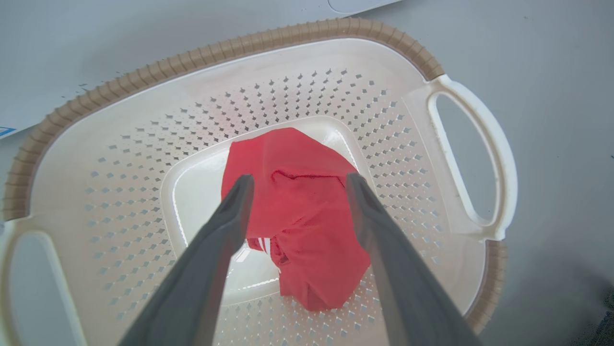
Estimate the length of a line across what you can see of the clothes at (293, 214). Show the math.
True size: about 18.1 cm
Endpoints: (281, 129), (307, 309)
Size in the image = sqrt((307 - 281)^2 + (309 - 129)^2) = 182 px
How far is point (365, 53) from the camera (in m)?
0.183
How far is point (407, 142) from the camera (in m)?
0.240
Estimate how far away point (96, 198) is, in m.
0.179
